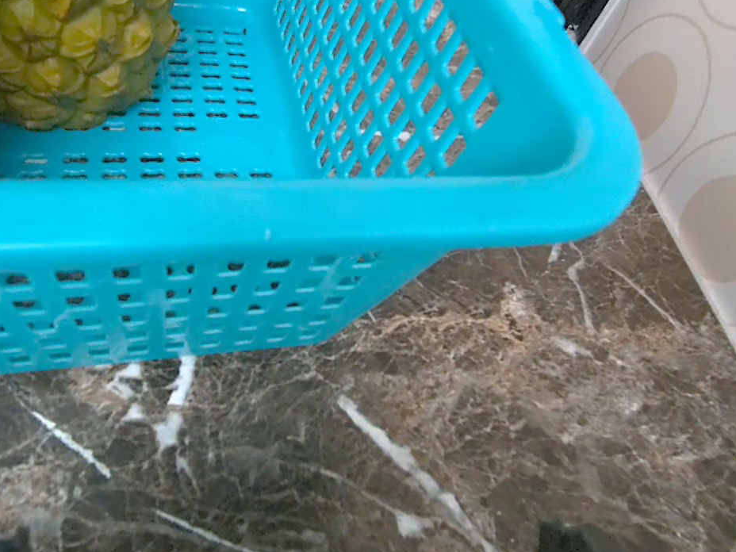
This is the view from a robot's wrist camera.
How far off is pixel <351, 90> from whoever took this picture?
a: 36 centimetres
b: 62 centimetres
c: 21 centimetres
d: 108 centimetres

c: 21 centimetres

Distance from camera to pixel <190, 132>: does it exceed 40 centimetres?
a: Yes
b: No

b: No

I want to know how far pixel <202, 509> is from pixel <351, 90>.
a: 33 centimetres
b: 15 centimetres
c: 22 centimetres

b: 15 centimetres

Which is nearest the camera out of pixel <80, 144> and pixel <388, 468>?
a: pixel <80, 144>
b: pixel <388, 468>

b: pixel <388, 468>

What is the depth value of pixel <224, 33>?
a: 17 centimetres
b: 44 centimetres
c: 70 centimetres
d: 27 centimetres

d: 27 centimetres

